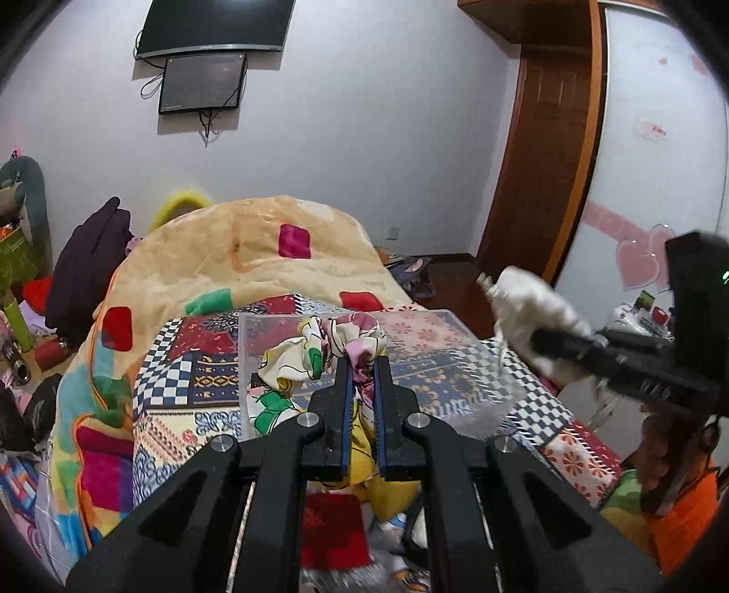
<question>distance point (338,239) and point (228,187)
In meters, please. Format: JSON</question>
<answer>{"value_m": 0.865}</answer>
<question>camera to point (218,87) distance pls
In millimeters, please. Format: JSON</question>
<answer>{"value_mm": 858}</answer>
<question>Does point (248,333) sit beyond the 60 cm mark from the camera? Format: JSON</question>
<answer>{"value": false}</answer>
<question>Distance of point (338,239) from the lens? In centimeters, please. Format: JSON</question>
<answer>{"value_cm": 74.5}</answer>
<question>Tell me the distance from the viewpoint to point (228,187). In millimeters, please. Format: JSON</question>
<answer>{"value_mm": 1214}</answer>
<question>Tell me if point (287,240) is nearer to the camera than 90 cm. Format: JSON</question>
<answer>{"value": true}</answer>
